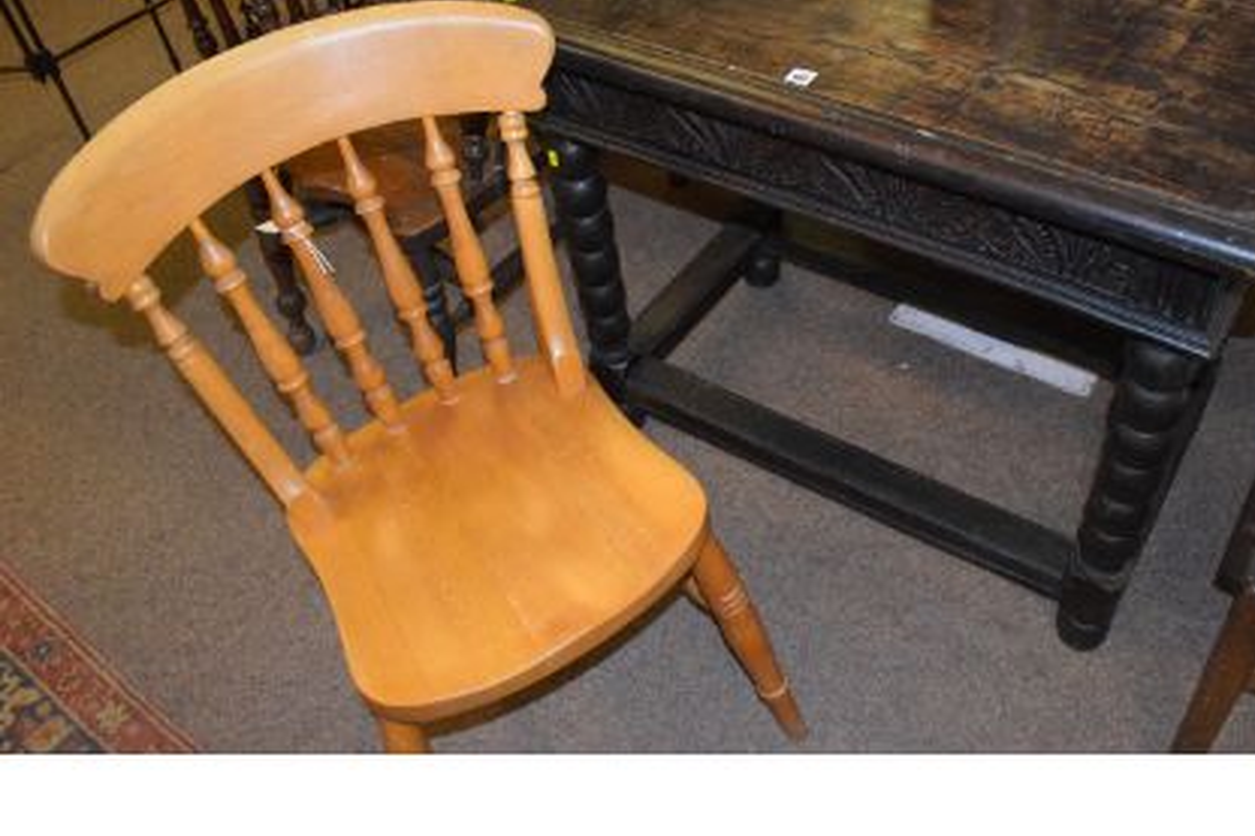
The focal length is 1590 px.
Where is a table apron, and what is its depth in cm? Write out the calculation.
Pixel: (909, 212)
Opposite edges: (553, 98), (1229, 321)
Size in the image = √((1229 − 553)² + (321 − 98)²) = 712 px
Physical size ≈ 66.7 cm
Distance from the camera = focal length × physical size ÷ size in the image = 1590 × 66.7 ÷ 712 = 149.0 cm
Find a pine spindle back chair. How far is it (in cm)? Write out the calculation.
Pixel: (438, 466)
Opposite edges: (215, 61), (788, 731)
Size in the image = √((788 − 215)² + (731 − 61)²) = 882 px
Physical size ≈ 78.7 cm
Distance from the camera = focal length × physical size ÷ size in the image = 1590 × 78.7 ÷ 882 = 141.9 cm
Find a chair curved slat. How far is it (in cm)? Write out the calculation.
Pixel: (279, 122)
Opposite edges: (31, 230), (532, 13)
Size in the image = √((532 − 31)² + (230 − 13)²) = 546 px
Physical size ≈ 46.9 cm
Distance from the camera = focal length × physical size ÷ size in the image = 1590 × 46.9 ÷ 546 = 136.6 cm
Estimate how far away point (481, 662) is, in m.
1.360
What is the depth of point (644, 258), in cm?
234.0
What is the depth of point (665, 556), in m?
1.415
